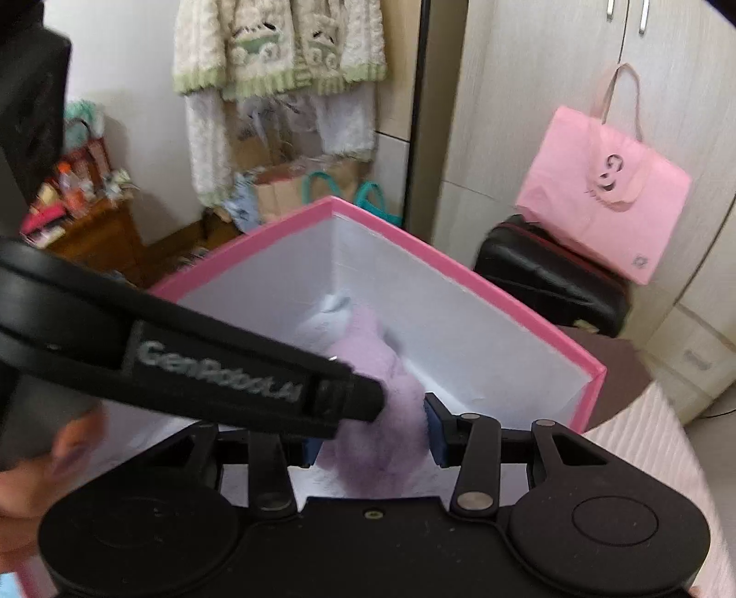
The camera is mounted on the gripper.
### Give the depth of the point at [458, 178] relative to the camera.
81.2 cm.

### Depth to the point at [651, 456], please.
22.6 cm.

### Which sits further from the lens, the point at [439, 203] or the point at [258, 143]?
The point at [258, 143].

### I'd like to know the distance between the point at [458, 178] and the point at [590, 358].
78.1 cm.

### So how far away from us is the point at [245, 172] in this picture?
102.7 cm.

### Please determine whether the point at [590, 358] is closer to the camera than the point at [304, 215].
Yes.

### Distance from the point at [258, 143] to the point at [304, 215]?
122.7 cm.

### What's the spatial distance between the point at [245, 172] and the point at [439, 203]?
65.2 cm.

